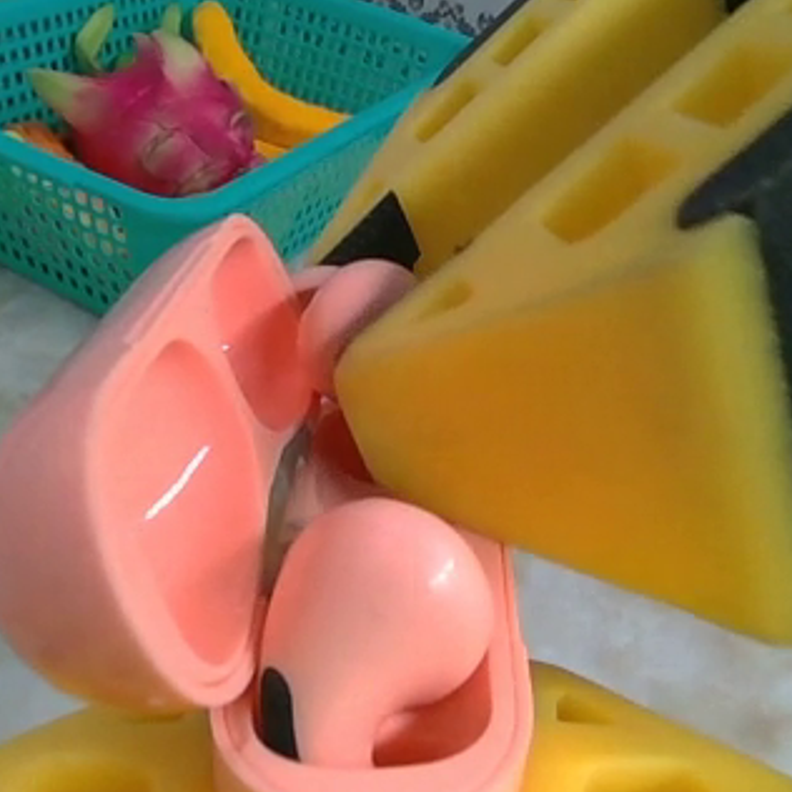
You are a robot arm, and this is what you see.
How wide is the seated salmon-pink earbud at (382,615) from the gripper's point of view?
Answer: 1.4cm
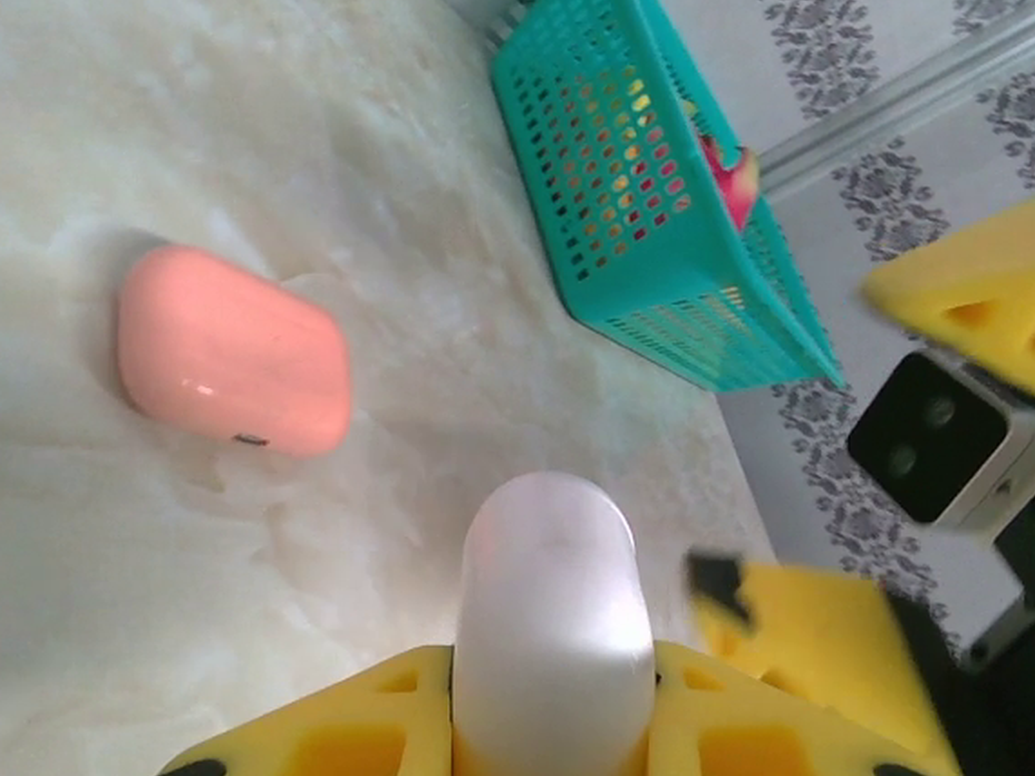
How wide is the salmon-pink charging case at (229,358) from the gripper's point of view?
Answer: 5.6cm
